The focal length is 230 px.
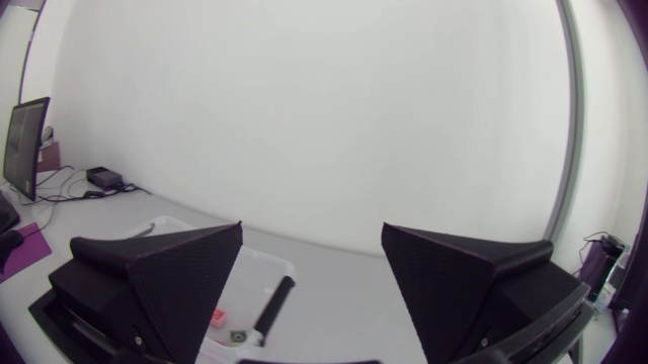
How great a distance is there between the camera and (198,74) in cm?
68.8

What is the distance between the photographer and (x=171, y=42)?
0.681 m

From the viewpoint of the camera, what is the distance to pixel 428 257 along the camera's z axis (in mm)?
65

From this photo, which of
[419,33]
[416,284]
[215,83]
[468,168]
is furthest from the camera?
[215,83]

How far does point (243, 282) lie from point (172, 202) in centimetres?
55.4

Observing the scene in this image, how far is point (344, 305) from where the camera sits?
46.0 centimetres

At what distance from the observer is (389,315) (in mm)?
431

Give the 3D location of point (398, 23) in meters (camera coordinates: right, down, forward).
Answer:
(0.252, -0.443, 0.560)

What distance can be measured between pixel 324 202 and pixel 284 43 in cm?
50.9

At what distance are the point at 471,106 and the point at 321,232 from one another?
24.68 inches

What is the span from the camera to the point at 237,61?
659 mm

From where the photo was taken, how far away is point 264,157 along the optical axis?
707 mm

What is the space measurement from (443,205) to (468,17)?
0.641 m

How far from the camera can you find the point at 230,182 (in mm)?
745

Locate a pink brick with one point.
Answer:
(215,319)

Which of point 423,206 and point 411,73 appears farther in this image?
point 423,206

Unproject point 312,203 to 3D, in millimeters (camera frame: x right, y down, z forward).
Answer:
(-8, 104, 711)

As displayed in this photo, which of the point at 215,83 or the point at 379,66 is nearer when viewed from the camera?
the point at 379,66
